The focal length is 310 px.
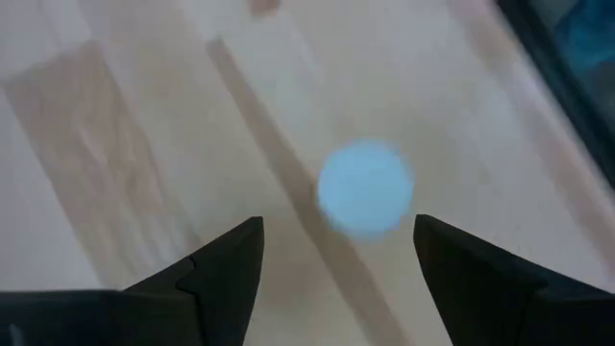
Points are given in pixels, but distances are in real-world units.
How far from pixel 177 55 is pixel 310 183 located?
9.2cm

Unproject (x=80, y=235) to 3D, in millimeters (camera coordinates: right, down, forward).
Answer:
(-105, 27, 140)

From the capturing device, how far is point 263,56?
0.511 ft

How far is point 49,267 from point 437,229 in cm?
16.3

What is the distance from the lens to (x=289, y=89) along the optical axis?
154 millimetres

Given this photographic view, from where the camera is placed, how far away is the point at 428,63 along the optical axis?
16.0 centimetres

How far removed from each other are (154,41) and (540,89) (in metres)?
0.200

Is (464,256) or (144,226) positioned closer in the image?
(464,256)

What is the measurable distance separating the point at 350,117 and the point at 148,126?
0.098 metres

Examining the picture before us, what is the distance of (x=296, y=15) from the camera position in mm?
159

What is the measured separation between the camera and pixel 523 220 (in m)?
0.154

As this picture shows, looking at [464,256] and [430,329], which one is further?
[430,329]

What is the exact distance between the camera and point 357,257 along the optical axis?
147 millimetres

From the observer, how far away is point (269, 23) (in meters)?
0.158

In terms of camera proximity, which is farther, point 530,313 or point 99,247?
point 99,247

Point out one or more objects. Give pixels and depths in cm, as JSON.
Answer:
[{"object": "pale blue bottle", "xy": [365, 188], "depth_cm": 8.8}]

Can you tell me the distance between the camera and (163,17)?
15.5 cm

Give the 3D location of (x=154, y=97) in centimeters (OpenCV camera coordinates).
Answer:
(-7.6, -3.8, 15.0)
